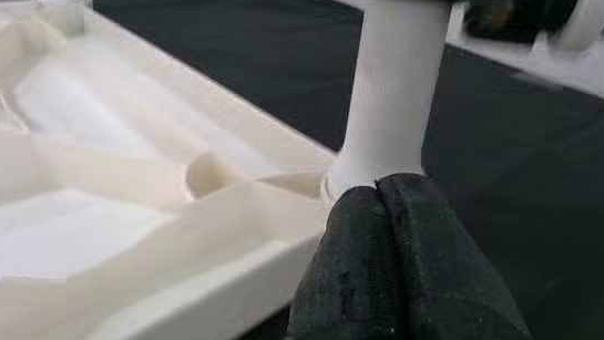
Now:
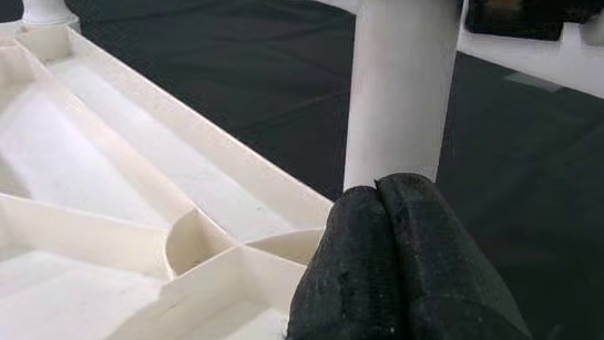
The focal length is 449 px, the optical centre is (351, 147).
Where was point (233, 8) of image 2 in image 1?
[248, 2]
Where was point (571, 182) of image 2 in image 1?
[567, 166]
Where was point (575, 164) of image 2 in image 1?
[573, 151]
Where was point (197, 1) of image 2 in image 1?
out of view
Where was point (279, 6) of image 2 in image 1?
[293, 2]
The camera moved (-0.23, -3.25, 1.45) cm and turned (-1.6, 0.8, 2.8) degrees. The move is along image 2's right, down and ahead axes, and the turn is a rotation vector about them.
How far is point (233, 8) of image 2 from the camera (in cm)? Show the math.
Same point in image 1: (248, 2)
Lens distortion: small
Without the rotation = (248, 2) rotated by (1.6, -0.8, -2.8) degrees = (233, -7)
Disparity in y = -7 - 8 = -15 px
Pixels from centre = -7 - 147 = -154 px
Depth = (focal length * move down - pixels from centre * move ahead) / disparity = (449 * (-3.25) - (-154) * 1.45) / (-15) = (-1459.25 - (-223.3)) / (-15) = -1235.95 / (-15) = 82.4 cm
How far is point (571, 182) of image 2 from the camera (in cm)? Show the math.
Same point in image 1: (567, 166)
Lens distortion: small
Without the rotation = (567, 166) rotated by (1.6, -0.8, -2.8) degrees = (560, 143)
Disparity in y = 143 - 182 = -39 px
Pixels from centre = 143 - 147 = -4 px
Depth = (focal length * move down - pixels from centre * move ahead) / disparity = (449 * (-3.25) - (-4) * 1.45) / (-39) = (-1459.25 - (-5.8)) / (-39) = -1453.45 / (-39) = 37.3 cm
